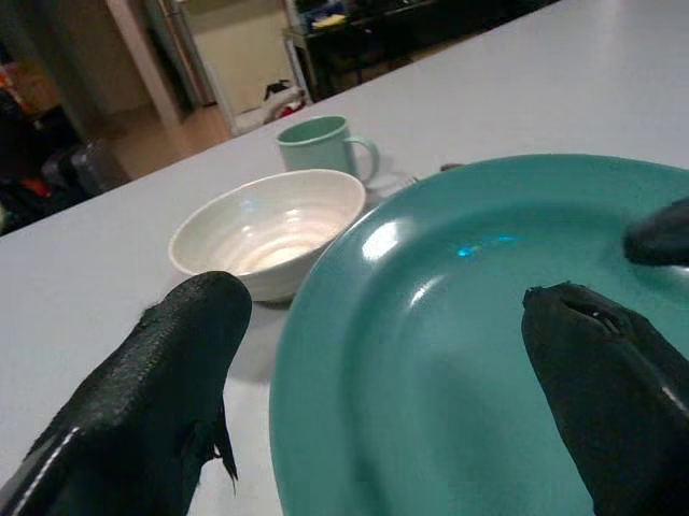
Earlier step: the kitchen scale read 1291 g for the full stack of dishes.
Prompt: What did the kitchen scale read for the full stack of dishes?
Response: 1291 g

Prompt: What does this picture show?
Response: Dark gripper fingers are around a green plate on a white table, with a pale bowl and a light green mug nearby and a room in the background.

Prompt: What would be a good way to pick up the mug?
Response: Grip it gently by its handle.

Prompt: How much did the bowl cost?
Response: I can't tell from a photo.

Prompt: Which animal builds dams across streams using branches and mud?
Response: The beaver

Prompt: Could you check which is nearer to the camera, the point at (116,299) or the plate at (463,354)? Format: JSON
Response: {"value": "plate at (463,354)"}

